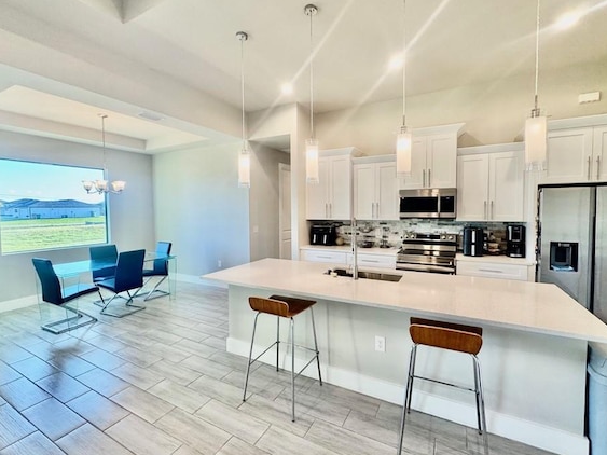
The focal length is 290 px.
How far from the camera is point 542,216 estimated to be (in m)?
2.95

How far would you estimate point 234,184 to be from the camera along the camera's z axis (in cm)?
532

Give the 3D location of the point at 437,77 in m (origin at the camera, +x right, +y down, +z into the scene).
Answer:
(1.66, -1.87, 3.55)

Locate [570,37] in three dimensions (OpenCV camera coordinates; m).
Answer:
(2.55, -1.81, 2.68)

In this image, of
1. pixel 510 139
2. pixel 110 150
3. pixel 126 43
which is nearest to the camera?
pixel 126 43

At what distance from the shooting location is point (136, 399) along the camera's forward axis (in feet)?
7.77

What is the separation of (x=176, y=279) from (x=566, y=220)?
6.26m

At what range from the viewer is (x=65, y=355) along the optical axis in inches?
121

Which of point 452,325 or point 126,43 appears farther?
point 126,43

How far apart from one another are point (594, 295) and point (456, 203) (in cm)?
158

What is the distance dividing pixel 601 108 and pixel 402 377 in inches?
147

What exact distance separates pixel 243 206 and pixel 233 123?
4.62 feet

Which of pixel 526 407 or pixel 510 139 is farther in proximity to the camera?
pixel 510 139

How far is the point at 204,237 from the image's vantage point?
5.81 metres

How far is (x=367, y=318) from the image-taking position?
2.33 meters

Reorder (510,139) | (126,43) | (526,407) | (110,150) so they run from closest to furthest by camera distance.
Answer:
(526,407), (126,43), (510,139), (110,150)

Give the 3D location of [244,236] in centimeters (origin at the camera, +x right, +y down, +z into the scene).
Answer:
(-105, 16, 524)

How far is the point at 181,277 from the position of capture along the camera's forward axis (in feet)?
20.3

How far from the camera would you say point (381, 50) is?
2.92 m

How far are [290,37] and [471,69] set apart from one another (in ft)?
7.17

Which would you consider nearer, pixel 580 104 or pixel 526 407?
pixel 526 407

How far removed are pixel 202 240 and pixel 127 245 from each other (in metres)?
1.67

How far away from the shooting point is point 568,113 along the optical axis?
332 cm
